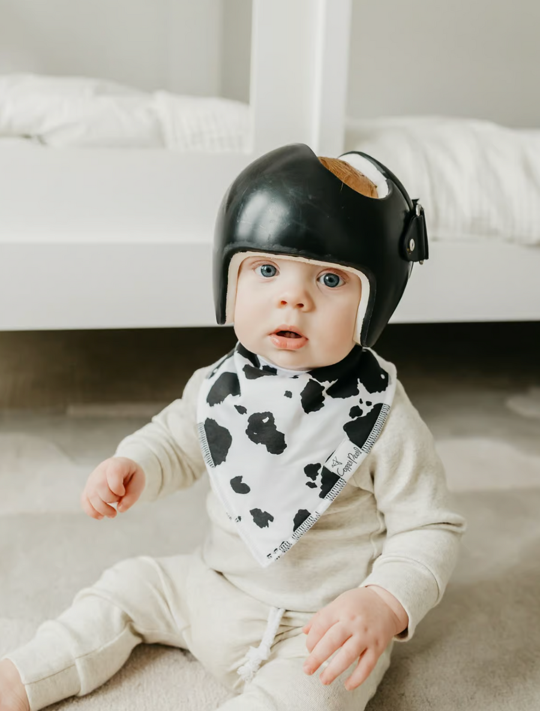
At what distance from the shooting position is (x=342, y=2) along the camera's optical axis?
0.96 metres

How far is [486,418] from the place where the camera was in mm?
1254

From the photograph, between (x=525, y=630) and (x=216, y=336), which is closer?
(x=525, y=630)

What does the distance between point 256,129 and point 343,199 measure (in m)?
0.54

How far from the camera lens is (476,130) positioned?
120 centimetres

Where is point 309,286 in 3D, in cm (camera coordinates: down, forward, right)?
(-5, 56, 3)

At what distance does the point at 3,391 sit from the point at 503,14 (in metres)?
1.68

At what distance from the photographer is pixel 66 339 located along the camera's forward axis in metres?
1.62

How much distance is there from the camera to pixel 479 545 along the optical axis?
0.86 meters

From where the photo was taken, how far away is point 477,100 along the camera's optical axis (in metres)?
2.10

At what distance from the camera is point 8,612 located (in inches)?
28.0

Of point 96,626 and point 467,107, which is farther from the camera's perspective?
point 467,107

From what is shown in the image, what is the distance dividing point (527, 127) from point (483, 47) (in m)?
0.27

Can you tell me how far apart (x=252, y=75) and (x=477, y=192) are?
37 cm

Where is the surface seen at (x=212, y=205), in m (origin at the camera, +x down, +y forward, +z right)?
(-0.22, 1.05, -0.08)

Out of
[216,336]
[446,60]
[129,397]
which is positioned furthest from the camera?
[446,60]

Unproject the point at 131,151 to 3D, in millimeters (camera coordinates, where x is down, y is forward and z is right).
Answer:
(-283, 1013, -193)

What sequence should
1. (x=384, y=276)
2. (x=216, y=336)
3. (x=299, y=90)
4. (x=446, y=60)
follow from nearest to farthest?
(x=384, y=276) < (x=299, y=90) < (x=216, y=336) < (x=446, y=60)

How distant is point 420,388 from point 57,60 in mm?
1222

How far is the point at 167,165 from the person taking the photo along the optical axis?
3.36ft

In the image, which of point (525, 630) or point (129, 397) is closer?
point (525, 630)

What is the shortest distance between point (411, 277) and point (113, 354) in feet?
2.30

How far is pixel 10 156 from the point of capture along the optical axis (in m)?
0.98
